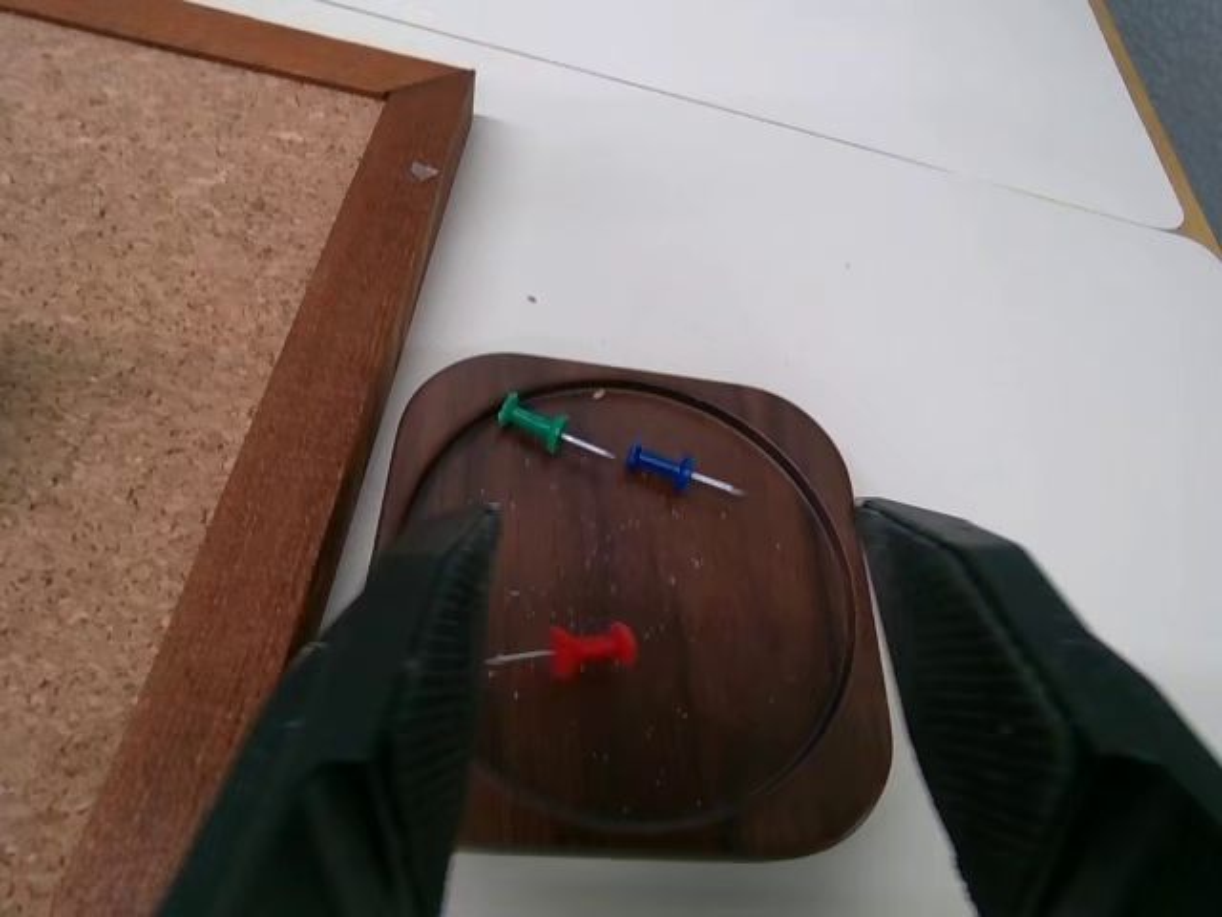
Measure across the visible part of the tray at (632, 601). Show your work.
Real span ≈ 9.2 cm
Edge pixels: (632, 371), (632, 854)
Apparent span = 854 − 371 = 483 px
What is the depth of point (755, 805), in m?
0.120
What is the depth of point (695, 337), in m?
0.186
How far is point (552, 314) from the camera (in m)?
0.179
